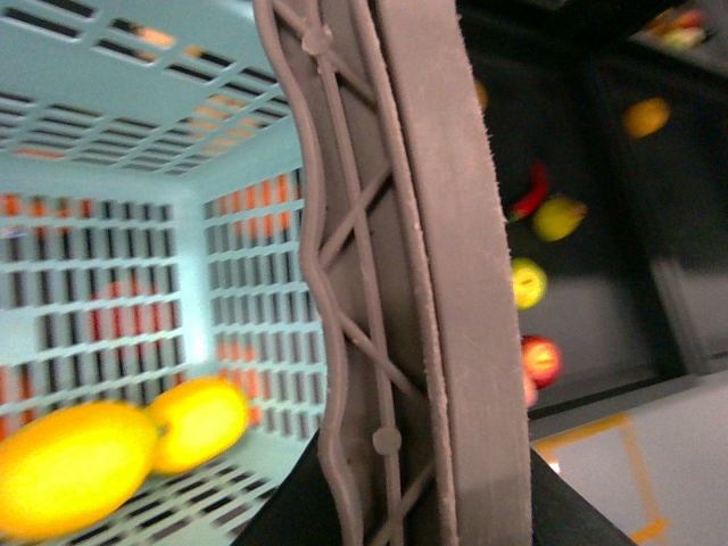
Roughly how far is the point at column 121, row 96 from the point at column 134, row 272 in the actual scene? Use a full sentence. The 3D distance between the point at column 121, row 96 and the point at column 134, row 272 comes to 0.137 m.
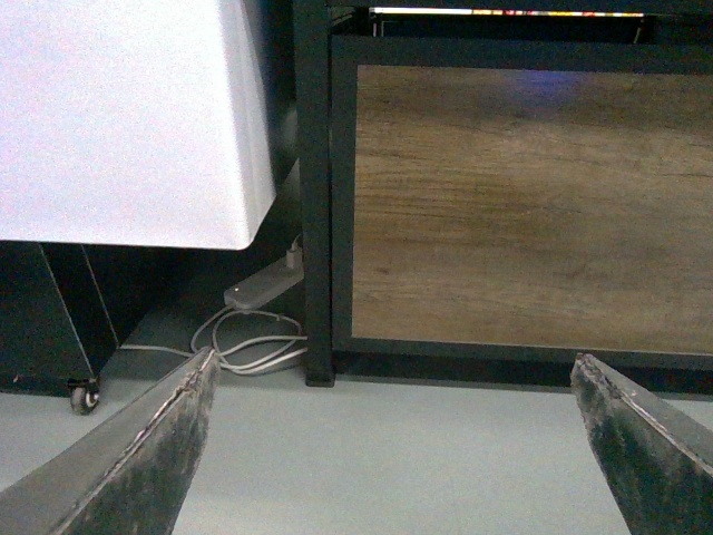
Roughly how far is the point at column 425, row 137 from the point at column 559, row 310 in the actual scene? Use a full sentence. The 3D distance between the point at column 425, row 137 and the point at column 559, row 310 comes to 0.333 m.
